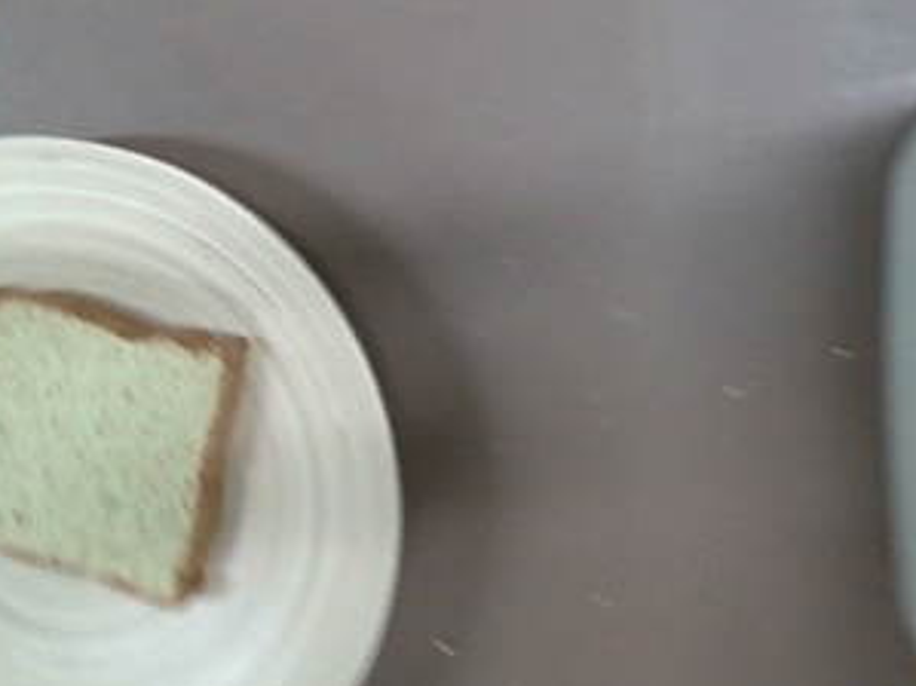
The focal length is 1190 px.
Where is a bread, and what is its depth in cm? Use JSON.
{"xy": [53, 424], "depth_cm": 49.5}
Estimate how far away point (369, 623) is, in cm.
48.8
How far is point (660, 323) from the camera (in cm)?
49.9
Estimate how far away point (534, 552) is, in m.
0.517
